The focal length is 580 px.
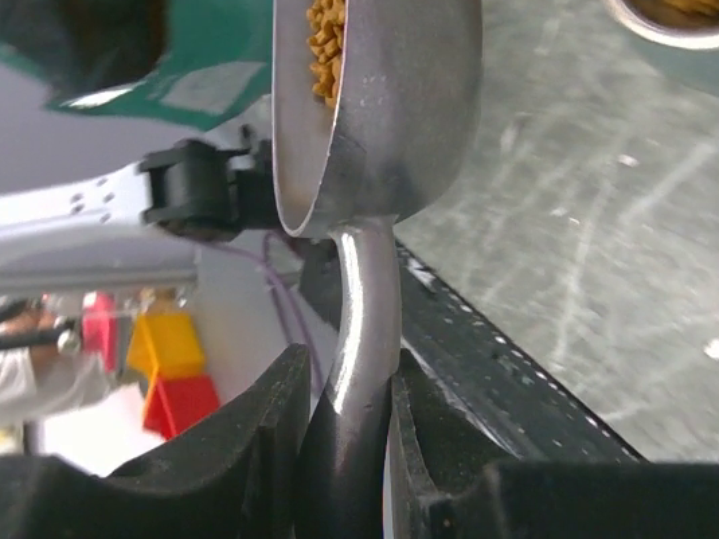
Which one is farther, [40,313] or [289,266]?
[40,313]

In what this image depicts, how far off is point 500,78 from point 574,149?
0.080 metres

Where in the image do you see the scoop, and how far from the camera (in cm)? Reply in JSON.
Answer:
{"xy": [398, 96], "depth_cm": 11.2}

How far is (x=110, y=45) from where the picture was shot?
0.340 m

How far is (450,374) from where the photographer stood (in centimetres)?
43.2

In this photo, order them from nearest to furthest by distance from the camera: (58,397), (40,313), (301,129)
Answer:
(301,129) → (40,313) → (58,397)

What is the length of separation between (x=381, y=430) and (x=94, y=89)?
0.999 ft

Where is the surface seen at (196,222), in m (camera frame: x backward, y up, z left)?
(-0.538, 0.043, 0.148)

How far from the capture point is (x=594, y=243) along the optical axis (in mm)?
328

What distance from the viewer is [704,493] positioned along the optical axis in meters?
0.031

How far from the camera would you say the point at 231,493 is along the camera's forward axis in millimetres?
68

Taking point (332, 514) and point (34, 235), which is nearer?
point (332, 514)

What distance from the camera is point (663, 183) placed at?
293 millimetres

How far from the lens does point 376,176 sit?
119 mm

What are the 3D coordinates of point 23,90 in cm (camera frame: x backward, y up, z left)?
(-72.5, 21.9, 41.2)

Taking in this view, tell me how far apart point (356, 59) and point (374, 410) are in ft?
0.221

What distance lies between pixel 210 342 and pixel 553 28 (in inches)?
26.96

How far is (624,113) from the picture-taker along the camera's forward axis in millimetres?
309
